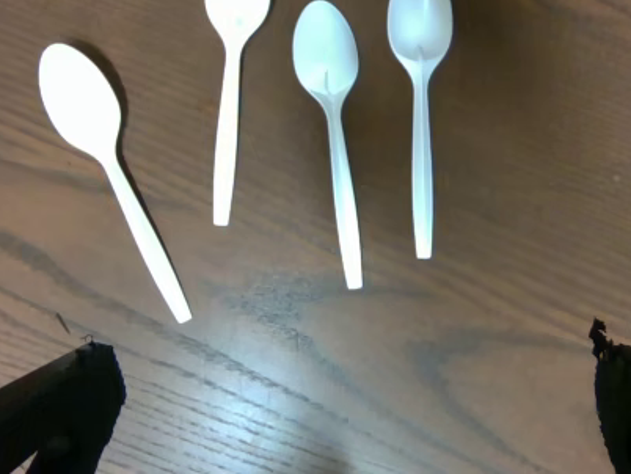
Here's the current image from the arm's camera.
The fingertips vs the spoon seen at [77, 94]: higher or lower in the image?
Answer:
In the image, the fingertips appear lower than the spoon seen at [77, 94].
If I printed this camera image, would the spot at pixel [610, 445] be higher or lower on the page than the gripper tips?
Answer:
The spot at pixel [610, 445] is lower in the camera image.
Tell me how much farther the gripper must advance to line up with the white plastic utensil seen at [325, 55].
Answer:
The white plastic utensil seen at [325, 55] is 8.9 inches ahead.
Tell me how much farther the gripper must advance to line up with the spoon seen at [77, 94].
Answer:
The spoon seen at [77, 94] is 8.1 inches ahead.
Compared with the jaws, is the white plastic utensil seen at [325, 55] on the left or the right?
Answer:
From what I can see, left.
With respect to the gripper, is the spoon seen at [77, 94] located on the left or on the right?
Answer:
Confirmed: left.
